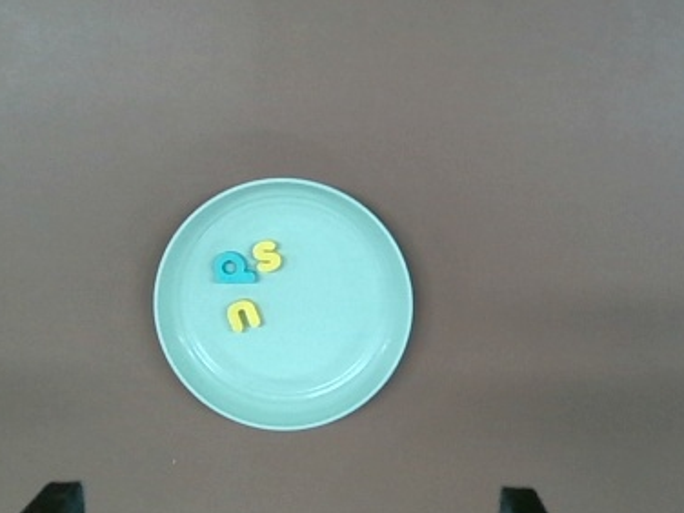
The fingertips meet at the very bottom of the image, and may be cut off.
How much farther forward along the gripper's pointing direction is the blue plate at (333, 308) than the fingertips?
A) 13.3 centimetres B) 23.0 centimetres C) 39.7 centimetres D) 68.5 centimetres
C
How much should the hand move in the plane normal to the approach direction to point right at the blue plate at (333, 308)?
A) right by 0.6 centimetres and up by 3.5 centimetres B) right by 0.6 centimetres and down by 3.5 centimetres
B
